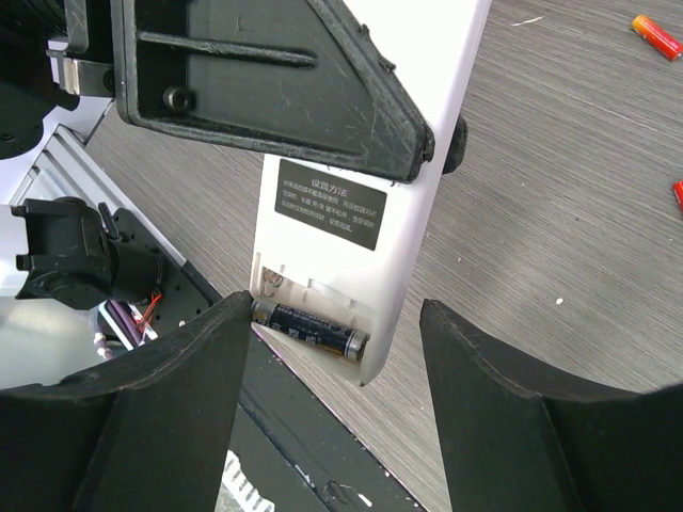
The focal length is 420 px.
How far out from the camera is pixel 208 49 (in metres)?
0.105

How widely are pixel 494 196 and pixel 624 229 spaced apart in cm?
9.5

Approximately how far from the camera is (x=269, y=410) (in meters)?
0.386

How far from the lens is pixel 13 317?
0.565 metres

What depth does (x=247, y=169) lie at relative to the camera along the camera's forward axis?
0.447 metres

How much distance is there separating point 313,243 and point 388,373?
9.90 inches

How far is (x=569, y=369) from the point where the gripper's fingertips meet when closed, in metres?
0.231

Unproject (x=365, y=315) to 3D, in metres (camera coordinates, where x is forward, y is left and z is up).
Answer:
(0.123, -0.007, -0.018)

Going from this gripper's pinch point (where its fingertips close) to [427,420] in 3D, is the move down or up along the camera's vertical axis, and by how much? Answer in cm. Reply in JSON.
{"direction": "down", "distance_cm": 11.3}

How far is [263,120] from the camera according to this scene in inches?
4.27

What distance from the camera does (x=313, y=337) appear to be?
5.22 inches

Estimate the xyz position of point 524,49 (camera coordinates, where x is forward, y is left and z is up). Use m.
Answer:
(0.350, -0.154, 0.174)

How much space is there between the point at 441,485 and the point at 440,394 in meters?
0.244

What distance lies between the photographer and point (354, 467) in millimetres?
346

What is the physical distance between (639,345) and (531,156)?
15.9cm

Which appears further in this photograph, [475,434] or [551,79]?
[551,79]

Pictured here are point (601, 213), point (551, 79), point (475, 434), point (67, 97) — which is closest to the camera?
point (475, 434)

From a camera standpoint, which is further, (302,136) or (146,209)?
(146,209)

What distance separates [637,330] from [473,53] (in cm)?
27.5

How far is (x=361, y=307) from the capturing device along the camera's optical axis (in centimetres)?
12.3

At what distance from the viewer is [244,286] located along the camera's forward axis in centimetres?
42.3

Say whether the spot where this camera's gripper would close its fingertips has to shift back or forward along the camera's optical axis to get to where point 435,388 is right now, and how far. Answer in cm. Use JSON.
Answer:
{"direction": "back", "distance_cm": 2.4}

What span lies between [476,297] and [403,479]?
0.156 metres

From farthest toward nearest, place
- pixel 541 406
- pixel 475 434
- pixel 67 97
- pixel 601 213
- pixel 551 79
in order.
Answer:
1. pixel 551 79
2. pixel 601 213
3. pixel 67 97
4. pixel 475 434
5. pixel 541 406

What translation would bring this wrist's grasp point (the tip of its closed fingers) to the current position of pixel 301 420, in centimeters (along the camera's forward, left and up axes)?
(22.2, 3.4, -13.0)

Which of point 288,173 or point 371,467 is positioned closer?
point 288,173

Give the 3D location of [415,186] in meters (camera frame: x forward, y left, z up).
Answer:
(0.104, -0.018, 0.017)
